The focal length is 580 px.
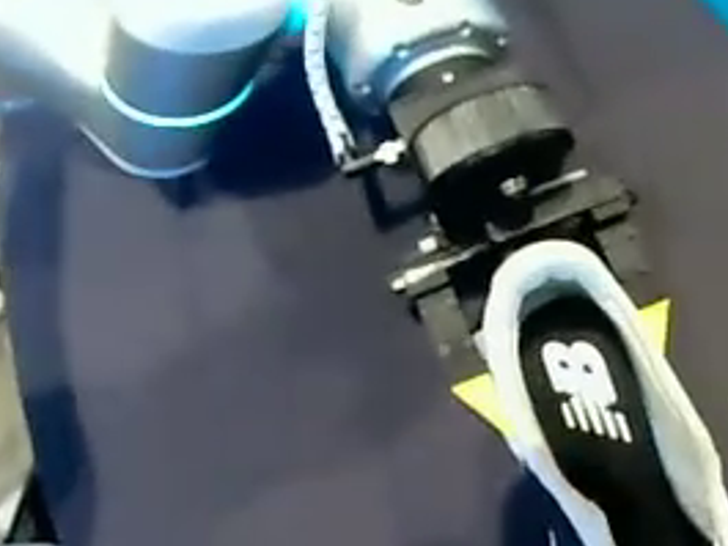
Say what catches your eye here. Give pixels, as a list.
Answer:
- shoe (633, 503)

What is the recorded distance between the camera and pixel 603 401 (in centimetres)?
26.5

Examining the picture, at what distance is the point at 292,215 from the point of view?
1.312 feet

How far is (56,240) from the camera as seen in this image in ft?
1.571

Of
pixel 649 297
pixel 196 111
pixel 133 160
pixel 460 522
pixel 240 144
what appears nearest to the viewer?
pixel 649 297

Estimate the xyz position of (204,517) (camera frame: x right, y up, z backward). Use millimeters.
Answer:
(-112, -155, -351)

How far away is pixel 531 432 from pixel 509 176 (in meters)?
0.112

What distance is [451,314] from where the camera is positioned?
29.5 cm

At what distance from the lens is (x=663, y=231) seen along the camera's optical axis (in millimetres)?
322

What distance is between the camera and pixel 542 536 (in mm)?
286

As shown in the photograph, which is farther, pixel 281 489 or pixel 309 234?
pixel 309 234

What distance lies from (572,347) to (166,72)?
10.25 inches

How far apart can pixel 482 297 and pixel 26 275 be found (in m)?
0.419

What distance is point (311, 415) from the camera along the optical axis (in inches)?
13.76

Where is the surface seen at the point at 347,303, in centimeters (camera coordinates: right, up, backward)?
(-1.0, -1.9, -36.6)

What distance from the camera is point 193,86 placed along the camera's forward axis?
30.5 cm

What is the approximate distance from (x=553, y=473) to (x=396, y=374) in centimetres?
13.5

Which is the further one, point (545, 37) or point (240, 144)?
point (240, 144)
